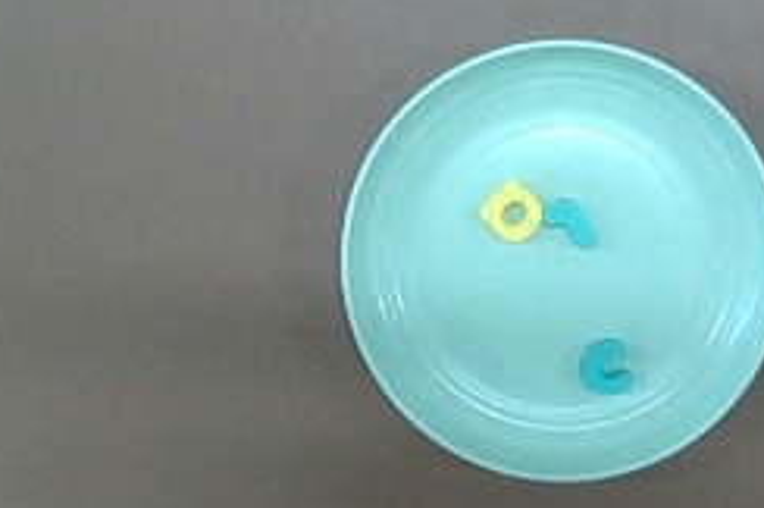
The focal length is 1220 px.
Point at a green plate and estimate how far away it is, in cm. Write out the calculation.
Position in the image: (480, 324)
Edge pixels: (563, 42), (563, 481)
Size in the image = 481 - 42 = 439 px
Physical size: about 19.7 cm
Depth = focal length * physical size / size in the image = 1220 * 19.7 / 439 = 54.7 cm
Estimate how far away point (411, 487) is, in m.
0.573
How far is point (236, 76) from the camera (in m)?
0.563
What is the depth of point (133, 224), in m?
0.569
